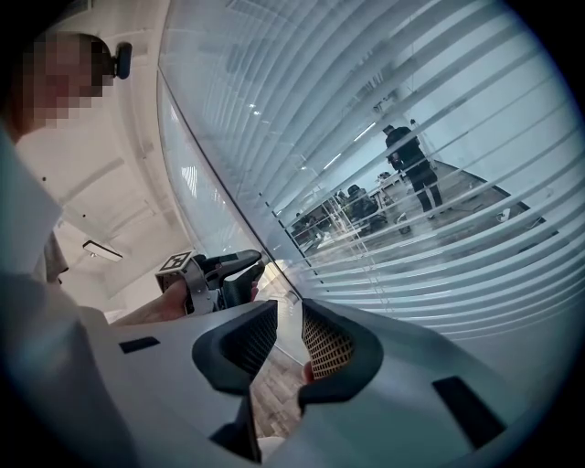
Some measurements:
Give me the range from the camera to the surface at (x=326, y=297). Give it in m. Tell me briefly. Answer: The surface at (x=326, y=297) sits 0.251 m from the camera.
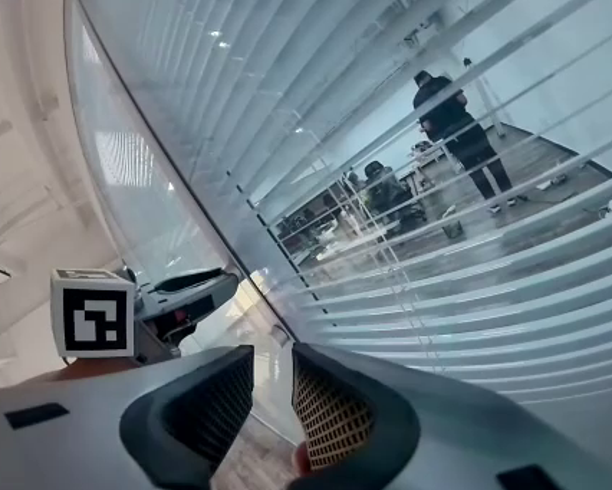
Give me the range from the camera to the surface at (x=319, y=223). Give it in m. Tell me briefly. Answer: The surface at (x=319, y=223) sits 0.195 m from the camera.
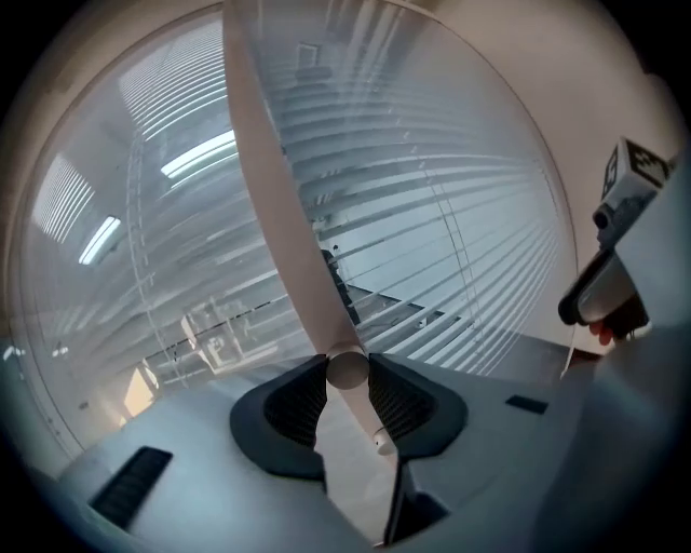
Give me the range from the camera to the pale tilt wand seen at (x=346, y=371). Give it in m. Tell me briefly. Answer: The pale tilt wand seen at (x=346, y=371) sits 0.095 m from the camera.
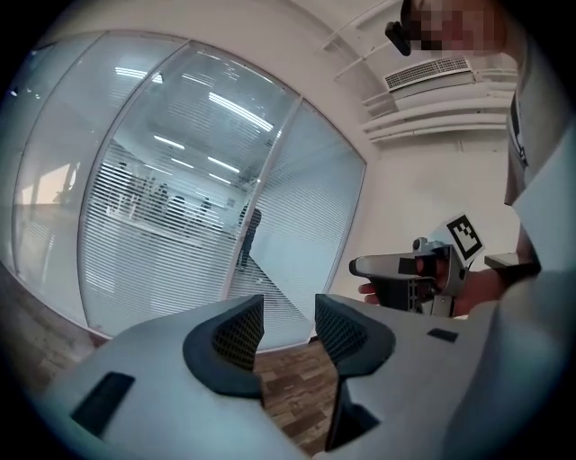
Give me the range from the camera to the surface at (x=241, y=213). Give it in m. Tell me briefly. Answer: The surface at (x=241, y=213) sits 0.849 m from the camera.
